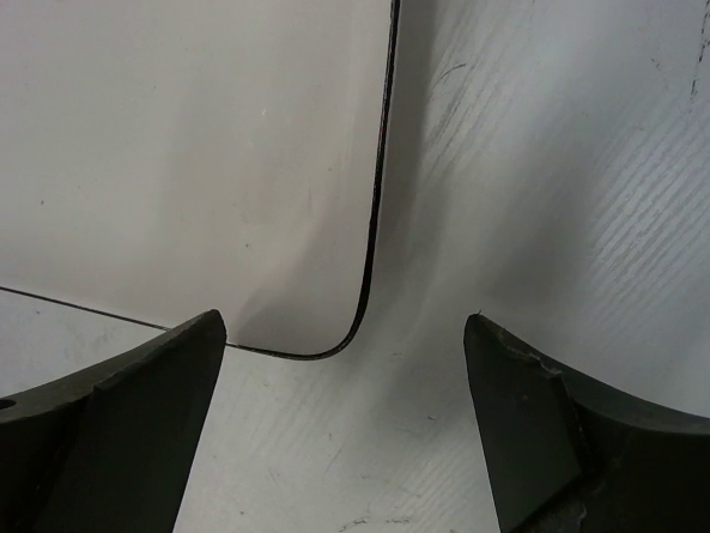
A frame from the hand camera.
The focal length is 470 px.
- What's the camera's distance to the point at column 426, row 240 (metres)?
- 0.158 meters
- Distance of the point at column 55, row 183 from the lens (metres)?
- 0.203 meters
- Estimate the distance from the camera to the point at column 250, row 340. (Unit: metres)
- 0.194 meters
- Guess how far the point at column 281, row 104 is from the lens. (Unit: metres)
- 0.160 meters
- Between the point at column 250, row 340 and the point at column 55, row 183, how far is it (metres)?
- 0.109 meters
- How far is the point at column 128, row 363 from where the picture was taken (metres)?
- 0.098 meters
